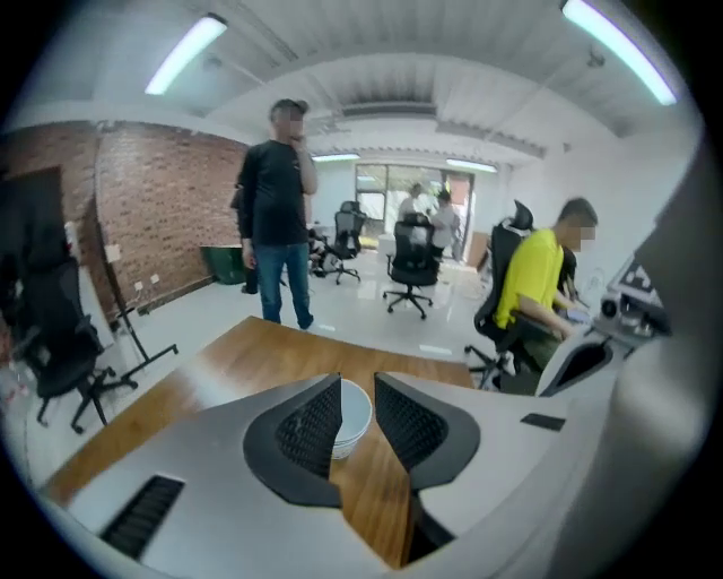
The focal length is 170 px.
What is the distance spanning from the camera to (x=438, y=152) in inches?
144.12

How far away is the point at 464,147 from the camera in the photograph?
3.048 metres

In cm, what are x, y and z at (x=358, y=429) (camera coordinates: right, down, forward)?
(0.1, 14.9, 14.6)

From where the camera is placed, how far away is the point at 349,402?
0.574ft

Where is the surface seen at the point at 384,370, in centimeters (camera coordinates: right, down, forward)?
(5.6, 17.5, 32.7)

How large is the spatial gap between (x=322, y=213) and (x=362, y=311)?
4.415m

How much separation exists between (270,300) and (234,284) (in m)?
1.814

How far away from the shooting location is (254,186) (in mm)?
821

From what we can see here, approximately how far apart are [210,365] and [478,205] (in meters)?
5.817

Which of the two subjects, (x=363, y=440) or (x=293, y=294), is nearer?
(x=363, y=440)

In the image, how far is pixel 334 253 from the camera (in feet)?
8.241

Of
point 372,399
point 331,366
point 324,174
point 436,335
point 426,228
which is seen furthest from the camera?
point 324,174

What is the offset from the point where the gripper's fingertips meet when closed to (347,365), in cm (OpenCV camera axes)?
(-2.9, 11.4, 22.3)

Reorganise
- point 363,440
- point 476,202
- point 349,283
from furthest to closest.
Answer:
point 476,202
point 349,283
point 363,440

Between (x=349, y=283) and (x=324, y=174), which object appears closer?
(x=349, y=283)

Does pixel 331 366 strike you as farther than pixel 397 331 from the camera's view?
No

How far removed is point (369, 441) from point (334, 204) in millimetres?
5736

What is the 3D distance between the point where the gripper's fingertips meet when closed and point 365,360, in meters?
0.267

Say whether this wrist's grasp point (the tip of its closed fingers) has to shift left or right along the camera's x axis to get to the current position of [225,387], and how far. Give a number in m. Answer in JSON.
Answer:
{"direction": "left", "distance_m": 0.249}

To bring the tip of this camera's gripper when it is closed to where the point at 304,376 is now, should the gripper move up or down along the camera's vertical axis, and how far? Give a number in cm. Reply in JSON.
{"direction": "down", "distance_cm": 12.1}

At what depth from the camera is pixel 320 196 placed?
16.743ft

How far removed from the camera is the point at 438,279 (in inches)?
128.04

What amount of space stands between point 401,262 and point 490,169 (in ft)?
14.056

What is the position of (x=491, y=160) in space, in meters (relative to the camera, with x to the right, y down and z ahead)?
(3.521, -3.278, 3.172)

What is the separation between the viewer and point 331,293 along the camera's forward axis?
233.8 cm

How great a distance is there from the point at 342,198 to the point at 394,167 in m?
1.847

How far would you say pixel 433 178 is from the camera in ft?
13.895
